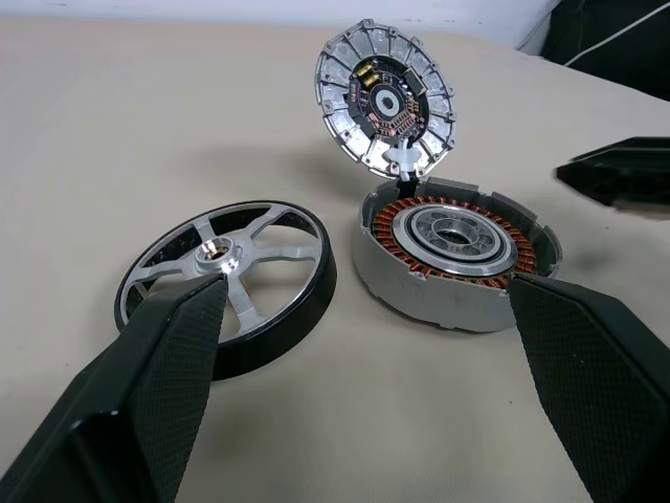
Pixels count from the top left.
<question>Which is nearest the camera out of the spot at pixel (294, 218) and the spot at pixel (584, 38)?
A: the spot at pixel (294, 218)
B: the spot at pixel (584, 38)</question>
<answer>A</answer>
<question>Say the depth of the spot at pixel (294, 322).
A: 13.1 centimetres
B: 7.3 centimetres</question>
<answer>A</answer>
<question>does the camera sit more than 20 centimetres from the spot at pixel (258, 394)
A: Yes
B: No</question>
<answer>B</answer>
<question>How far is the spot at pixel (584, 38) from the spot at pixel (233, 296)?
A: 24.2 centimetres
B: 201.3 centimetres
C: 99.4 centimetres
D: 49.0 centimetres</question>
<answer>C</answer>
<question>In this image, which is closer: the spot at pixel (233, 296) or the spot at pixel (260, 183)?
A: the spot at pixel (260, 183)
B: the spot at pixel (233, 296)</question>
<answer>B</answer>
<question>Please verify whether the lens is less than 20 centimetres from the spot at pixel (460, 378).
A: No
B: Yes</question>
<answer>B</answer>
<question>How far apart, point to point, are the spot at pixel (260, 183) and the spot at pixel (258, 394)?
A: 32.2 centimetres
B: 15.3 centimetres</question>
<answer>B</answer>
